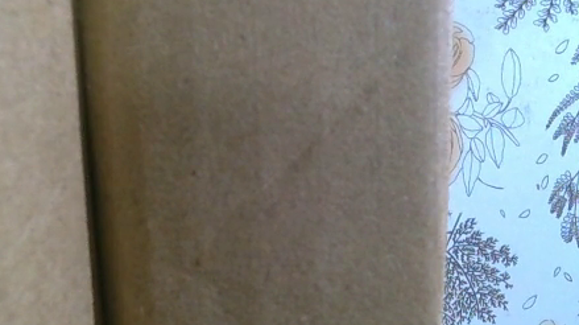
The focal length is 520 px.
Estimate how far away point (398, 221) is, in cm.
5.7
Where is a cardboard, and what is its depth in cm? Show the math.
Position in the image: (265, 19)
Edge pixels: (96, 196), (446, 196)
Size in pixels = 446 − 96 = 350 px
Real size ≈ 3.9 cm
Distance = focal length × real size / size in pixels = 520 × 3.9 / 350 = 5.8 cm
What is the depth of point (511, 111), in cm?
22.1
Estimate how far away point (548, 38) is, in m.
0.216
